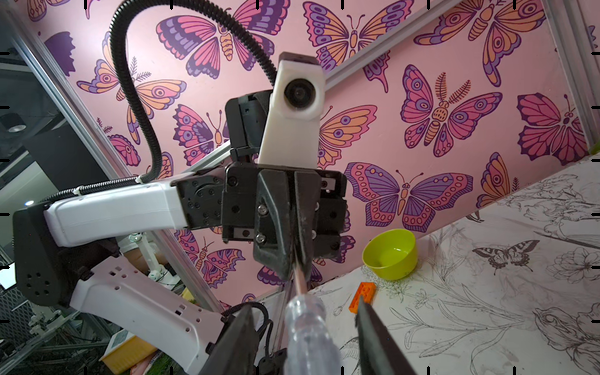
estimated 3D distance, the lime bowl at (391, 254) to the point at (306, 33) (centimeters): 49
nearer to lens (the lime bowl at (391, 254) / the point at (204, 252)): lime bowl at (391, 254)
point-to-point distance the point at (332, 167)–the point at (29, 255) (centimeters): 51
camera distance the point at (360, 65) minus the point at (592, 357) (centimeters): 26
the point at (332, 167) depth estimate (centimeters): 60
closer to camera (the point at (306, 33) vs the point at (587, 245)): point at (587, 245)
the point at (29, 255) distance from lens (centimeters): 30
